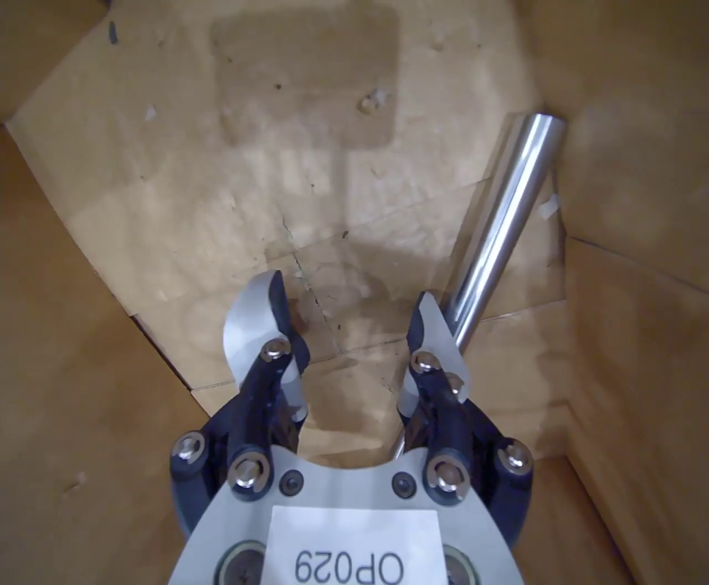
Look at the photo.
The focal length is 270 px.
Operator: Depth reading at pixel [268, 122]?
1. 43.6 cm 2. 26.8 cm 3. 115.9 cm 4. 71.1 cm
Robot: 1
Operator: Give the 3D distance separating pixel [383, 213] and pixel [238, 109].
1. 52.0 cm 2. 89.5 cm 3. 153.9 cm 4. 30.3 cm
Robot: 4
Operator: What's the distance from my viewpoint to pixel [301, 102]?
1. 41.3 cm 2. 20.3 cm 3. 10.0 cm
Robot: 1
